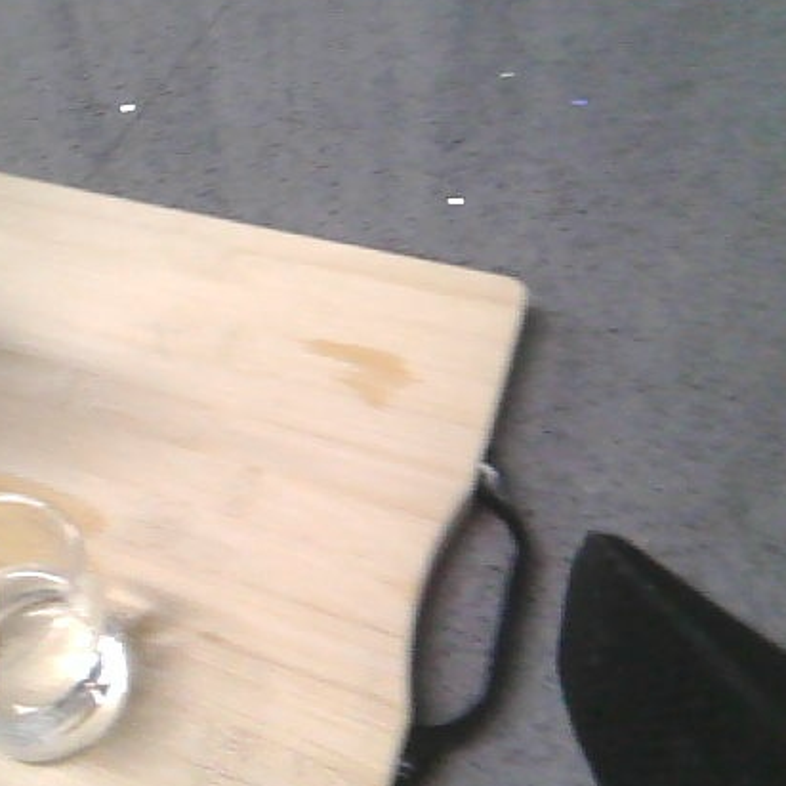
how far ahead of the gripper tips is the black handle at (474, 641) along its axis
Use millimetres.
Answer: 133
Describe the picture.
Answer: A light wooden board with a black handle and a clear glass on it lies on a dark grey surface, with a black shape at the lower right.
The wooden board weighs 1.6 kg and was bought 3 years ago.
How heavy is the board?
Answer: 1.6 kg
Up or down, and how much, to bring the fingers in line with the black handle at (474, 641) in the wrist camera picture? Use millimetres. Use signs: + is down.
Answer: 109
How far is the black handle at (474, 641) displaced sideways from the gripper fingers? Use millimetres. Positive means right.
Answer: 56
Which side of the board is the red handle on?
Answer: The right, but it's black, not red.
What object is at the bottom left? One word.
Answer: Glass
